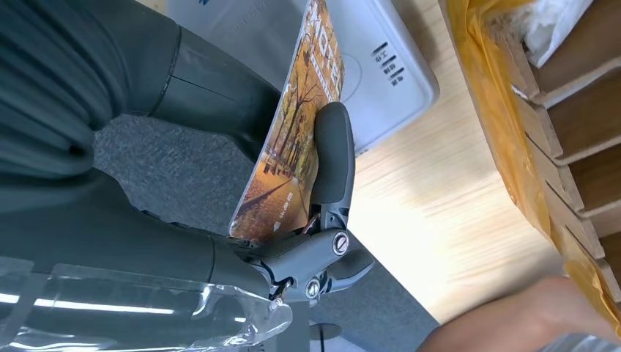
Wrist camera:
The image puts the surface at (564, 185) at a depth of 0.130 m.
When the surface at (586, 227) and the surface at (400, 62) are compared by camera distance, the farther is the surface at (400, 62).
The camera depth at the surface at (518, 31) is 0.126 m.
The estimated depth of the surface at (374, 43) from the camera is 0.160 m.
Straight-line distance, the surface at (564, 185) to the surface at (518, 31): 0.063 m.
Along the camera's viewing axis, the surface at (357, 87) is 0.172 m out.
